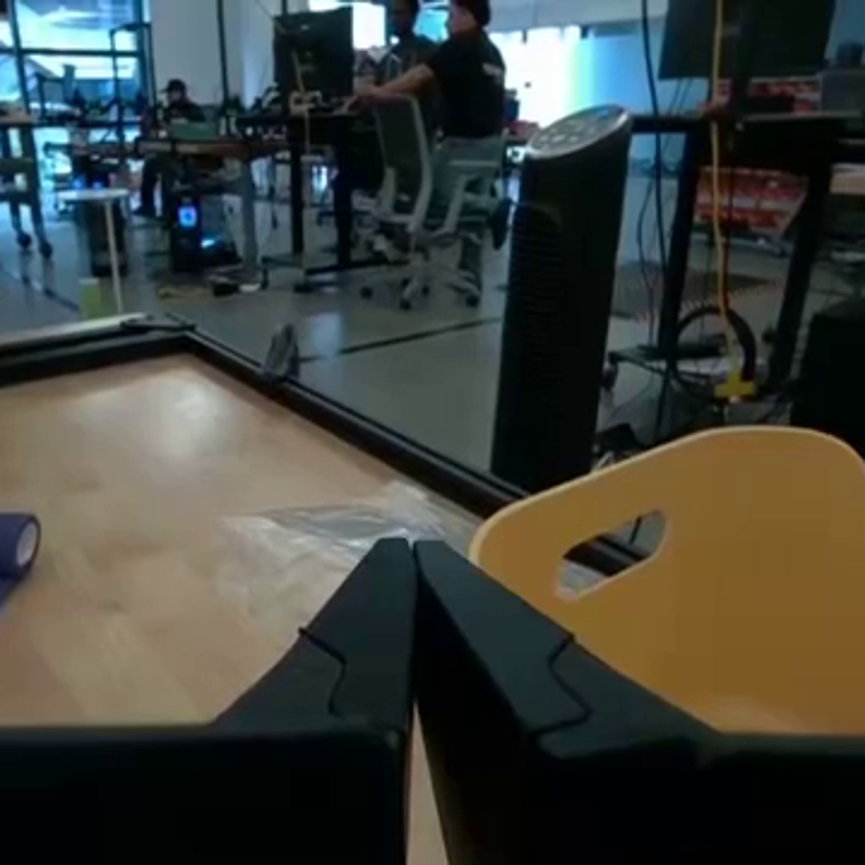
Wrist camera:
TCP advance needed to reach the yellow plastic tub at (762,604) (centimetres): 16.7
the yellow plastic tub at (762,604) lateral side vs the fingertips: right
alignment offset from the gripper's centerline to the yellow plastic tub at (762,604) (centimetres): right 15.7 / down 11.3
